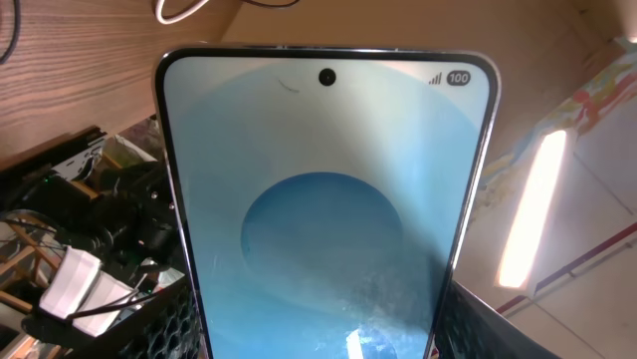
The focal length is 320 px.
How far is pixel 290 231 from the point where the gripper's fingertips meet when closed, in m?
0.026

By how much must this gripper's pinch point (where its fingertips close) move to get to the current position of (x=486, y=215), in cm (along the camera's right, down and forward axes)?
(133.2, 24.6, 246.2)

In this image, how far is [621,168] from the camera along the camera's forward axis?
6.748 feet

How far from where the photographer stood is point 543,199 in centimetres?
186.7

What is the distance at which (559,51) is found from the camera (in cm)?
74.0

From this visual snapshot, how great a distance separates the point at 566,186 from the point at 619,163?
0.322m

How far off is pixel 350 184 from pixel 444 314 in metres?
0.042

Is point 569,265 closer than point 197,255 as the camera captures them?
No

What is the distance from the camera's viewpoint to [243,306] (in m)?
0.091

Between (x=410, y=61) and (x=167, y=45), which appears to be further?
(x=167, y=45)

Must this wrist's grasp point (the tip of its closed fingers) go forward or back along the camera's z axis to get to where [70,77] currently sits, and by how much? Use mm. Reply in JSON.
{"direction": "forward", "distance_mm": 303}

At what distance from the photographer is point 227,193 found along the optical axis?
77 mm

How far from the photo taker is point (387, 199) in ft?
0.255

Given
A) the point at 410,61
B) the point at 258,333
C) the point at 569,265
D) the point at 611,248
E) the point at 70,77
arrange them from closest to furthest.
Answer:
the point at 410,61 < the point at 258,333 < the point at 70,77 < the point at 611,248 < the point at 569,265

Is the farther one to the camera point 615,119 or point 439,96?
point 615,119

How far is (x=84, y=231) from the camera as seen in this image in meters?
0.424

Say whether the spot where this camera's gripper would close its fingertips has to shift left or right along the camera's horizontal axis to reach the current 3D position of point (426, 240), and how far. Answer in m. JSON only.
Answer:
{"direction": "right", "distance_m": 0.028}

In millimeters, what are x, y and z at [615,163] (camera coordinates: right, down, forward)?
(1927, -115, 2074)

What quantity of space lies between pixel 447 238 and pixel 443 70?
0.133 ft

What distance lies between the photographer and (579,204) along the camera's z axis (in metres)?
2.119

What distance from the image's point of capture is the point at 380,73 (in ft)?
0.219

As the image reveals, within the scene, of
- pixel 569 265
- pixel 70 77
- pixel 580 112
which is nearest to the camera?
pixel 70 77

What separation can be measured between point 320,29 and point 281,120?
81.3 centimetres

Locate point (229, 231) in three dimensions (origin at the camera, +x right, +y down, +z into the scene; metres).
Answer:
(-0.022, 0.013, 0.081)

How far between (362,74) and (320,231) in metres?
0.039

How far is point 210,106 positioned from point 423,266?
6.5 centimetres

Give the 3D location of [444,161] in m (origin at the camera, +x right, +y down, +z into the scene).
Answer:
(0.028, -0.004, 0.073)
